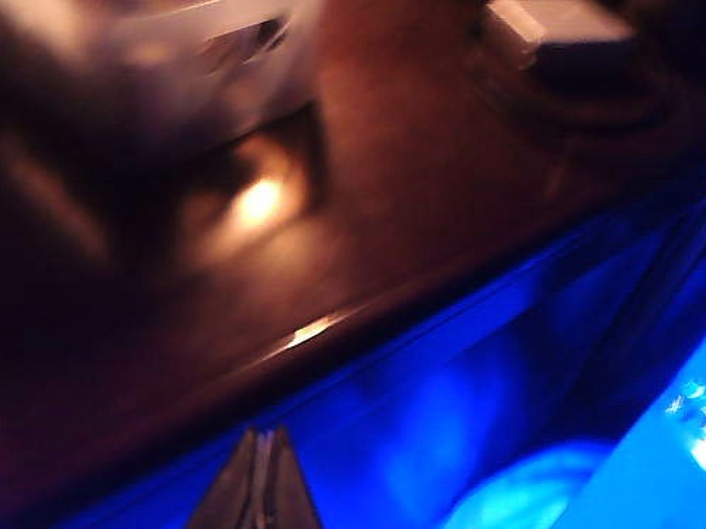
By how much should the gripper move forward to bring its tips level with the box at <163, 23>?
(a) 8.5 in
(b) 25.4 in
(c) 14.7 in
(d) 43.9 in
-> (a)
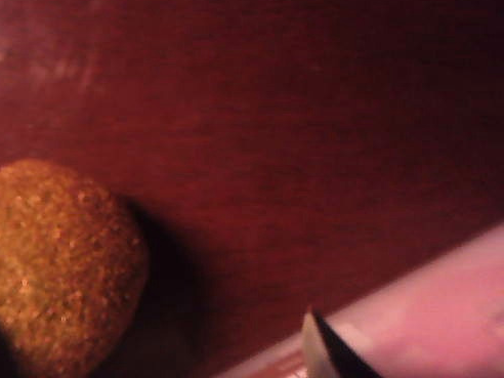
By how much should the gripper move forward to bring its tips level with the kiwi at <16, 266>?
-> 0.6 in
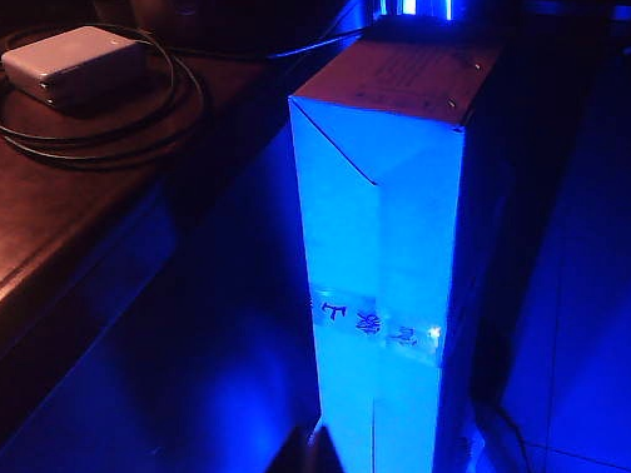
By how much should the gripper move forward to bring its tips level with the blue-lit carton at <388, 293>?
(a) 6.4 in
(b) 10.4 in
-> (b)
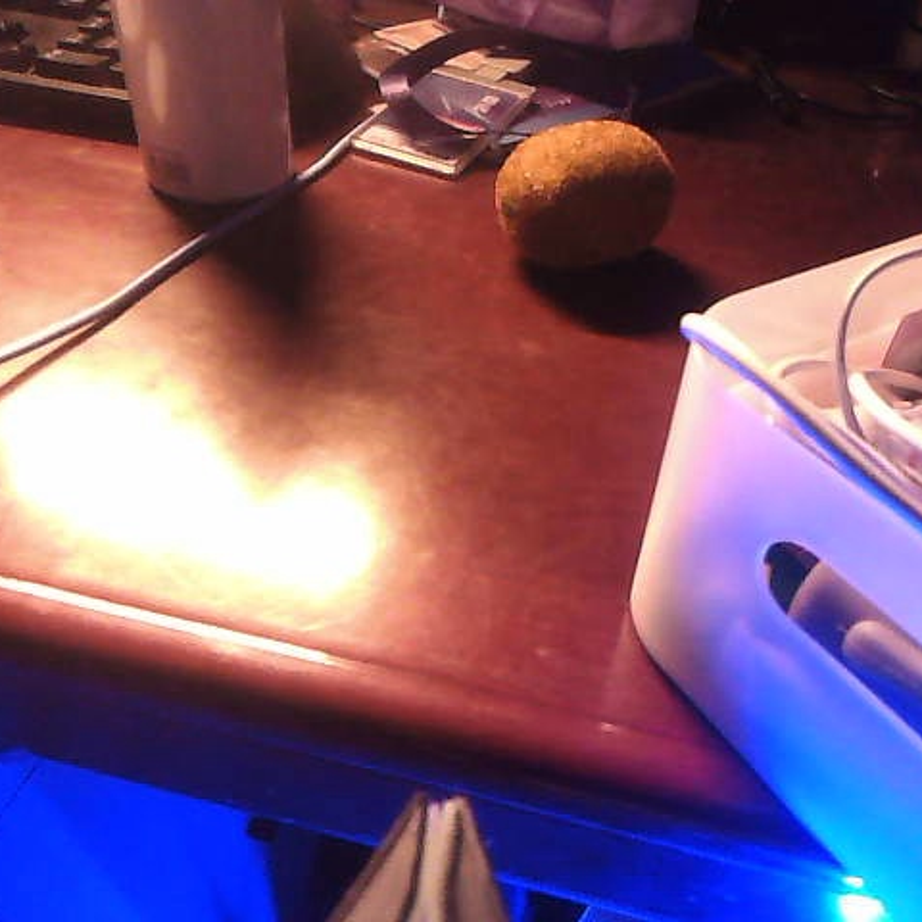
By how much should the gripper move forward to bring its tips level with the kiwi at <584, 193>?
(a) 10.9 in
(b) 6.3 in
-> (a)
